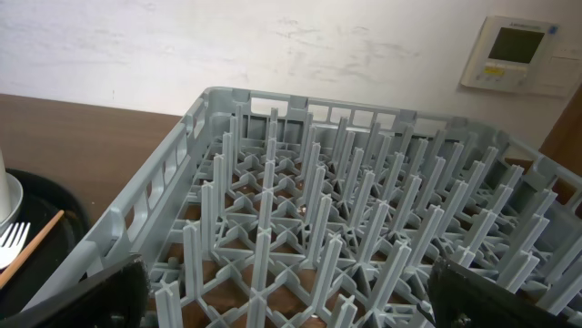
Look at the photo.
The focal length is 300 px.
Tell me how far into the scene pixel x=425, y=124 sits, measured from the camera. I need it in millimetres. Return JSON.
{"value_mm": 562}
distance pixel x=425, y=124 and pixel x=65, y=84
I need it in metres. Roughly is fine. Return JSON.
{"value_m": 0.72}
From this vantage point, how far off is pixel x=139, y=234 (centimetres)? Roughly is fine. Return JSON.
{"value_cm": 24}
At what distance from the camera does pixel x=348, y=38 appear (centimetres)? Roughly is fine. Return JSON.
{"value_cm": 54}
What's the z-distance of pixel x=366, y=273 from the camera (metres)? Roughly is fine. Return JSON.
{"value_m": 0.29}
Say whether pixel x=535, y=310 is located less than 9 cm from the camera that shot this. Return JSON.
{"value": true}
